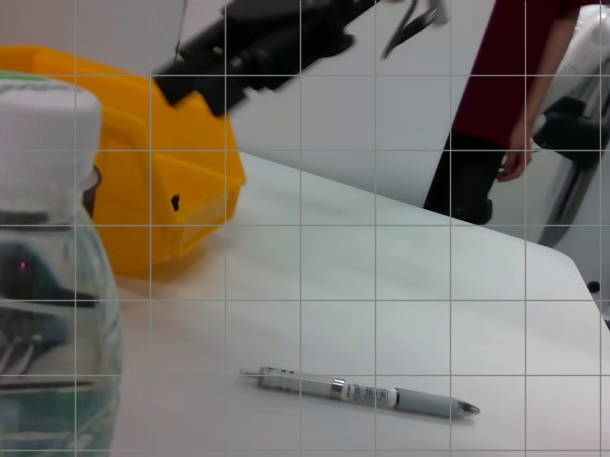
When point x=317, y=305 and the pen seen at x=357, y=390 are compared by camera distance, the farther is point x=317, y=305.
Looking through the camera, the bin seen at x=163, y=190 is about 0.379 meters away.
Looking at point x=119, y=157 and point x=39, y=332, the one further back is point x=119, y=157.
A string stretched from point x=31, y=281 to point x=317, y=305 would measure 0.336 meters.
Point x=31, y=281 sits 0.131 meters from the camera.
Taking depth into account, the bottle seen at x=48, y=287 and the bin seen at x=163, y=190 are 0.250 meters apart.
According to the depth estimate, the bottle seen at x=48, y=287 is 0.134 meters from the camera.
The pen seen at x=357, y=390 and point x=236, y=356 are 0.078 meters apart.
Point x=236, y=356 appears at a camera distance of 0.365 meters.
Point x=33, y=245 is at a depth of 0.130 meters.
